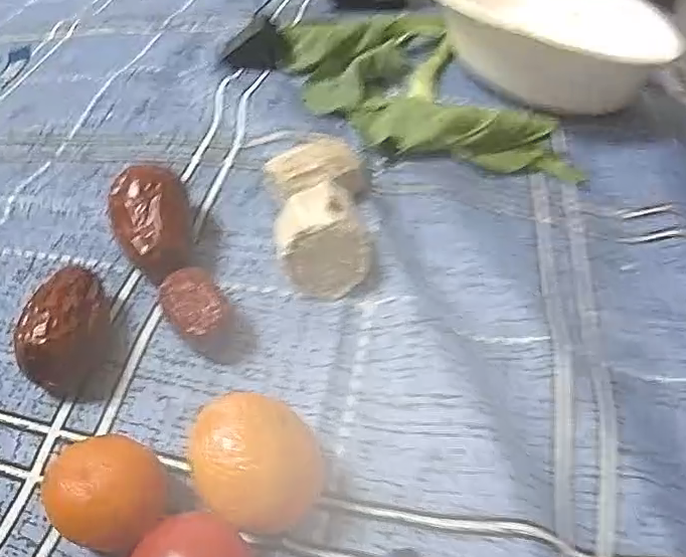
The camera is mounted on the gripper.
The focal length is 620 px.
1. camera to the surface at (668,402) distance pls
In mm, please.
181
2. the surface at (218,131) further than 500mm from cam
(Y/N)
N
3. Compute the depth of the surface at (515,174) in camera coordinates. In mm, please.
263
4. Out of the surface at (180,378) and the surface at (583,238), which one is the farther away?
surface at (583,238)
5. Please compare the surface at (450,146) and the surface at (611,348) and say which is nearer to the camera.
surface at (611,348)
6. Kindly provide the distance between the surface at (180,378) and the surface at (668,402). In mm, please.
157
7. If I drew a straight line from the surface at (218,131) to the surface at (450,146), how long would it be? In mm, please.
103
